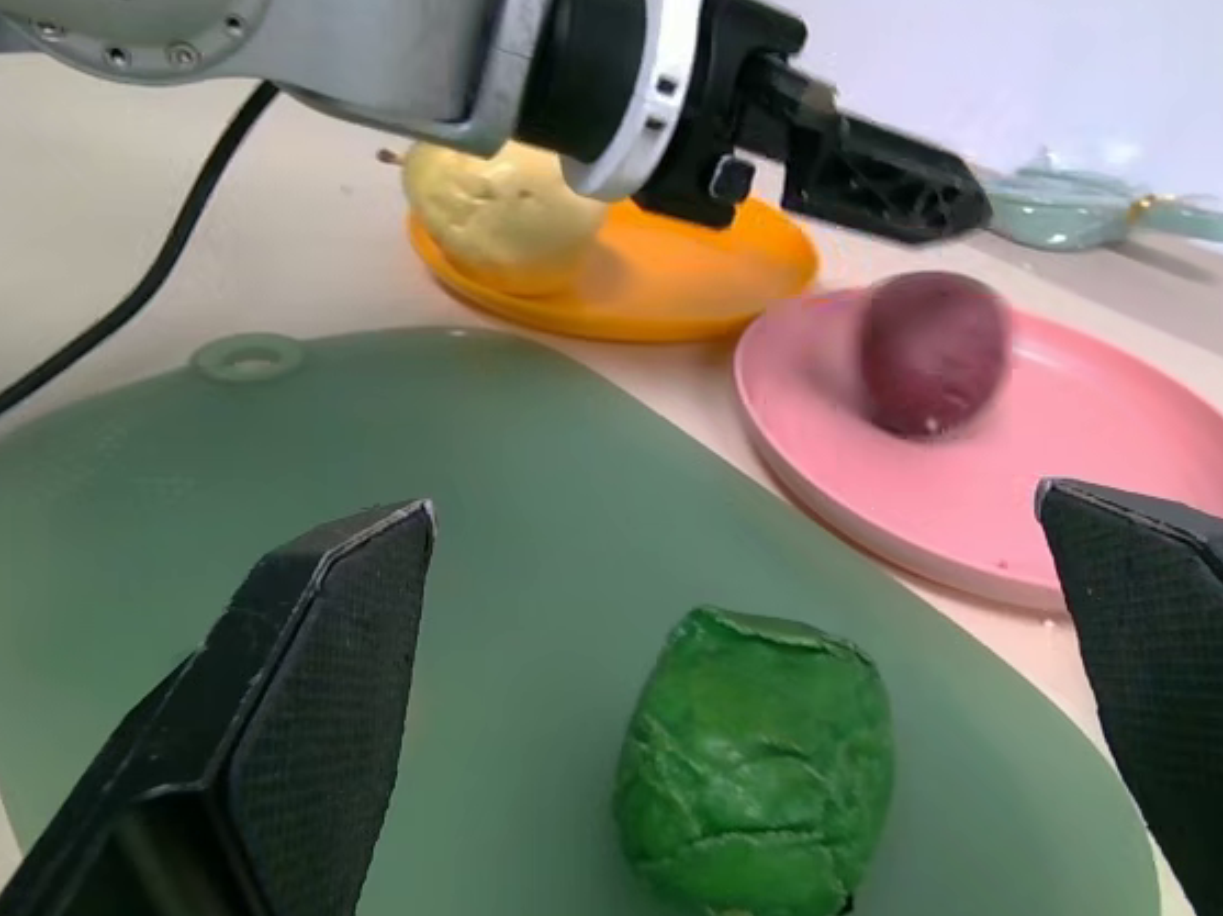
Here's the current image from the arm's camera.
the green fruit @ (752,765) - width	49 mm
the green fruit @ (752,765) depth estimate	151 mm
